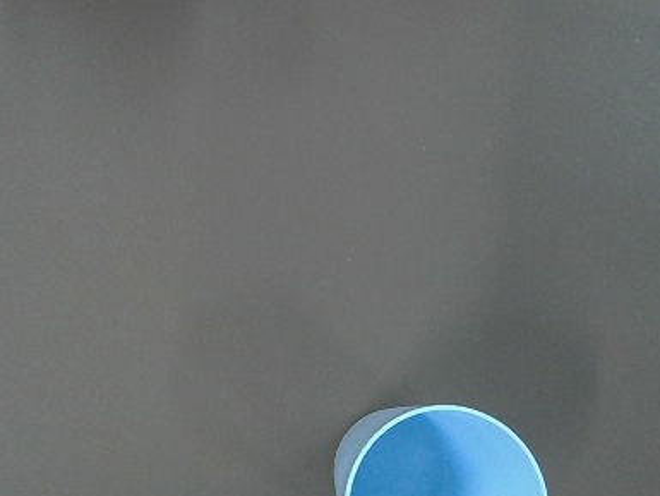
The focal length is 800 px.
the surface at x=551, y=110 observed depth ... 405 mm
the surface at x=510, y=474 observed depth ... 326 mm
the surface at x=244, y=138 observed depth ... 379 mm
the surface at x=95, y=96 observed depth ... 370 mm
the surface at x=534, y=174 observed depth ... 401 mm
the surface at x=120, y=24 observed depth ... 375 mm
